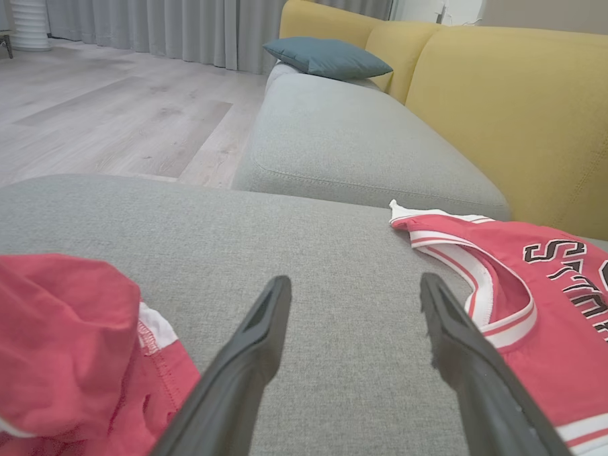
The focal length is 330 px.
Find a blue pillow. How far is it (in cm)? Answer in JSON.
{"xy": [324, 58], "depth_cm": 145.4}
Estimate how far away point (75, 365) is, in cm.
12.9
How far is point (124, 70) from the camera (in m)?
2.282
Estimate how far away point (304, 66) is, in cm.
144.4
